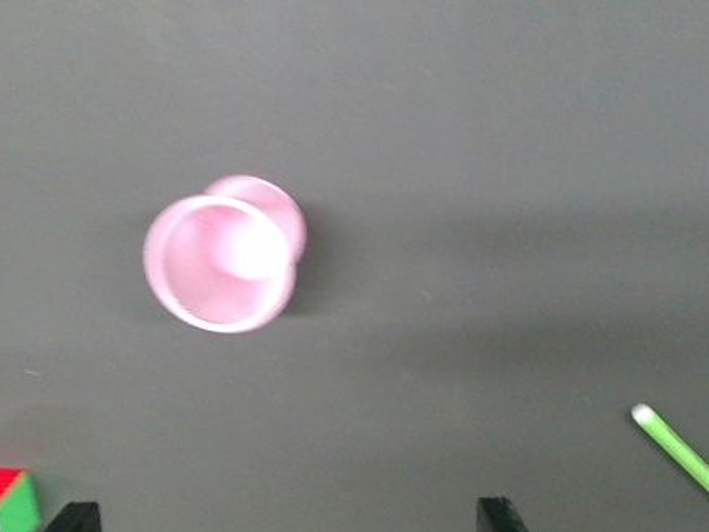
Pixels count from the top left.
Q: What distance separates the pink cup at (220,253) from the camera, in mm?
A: 495 millimetres
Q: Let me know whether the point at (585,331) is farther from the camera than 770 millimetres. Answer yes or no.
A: no
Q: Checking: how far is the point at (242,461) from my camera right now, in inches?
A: 22.0 inches
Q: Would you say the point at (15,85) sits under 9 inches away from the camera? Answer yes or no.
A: no
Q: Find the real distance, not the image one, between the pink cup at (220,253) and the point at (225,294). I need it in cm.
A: 4.3 centimetres
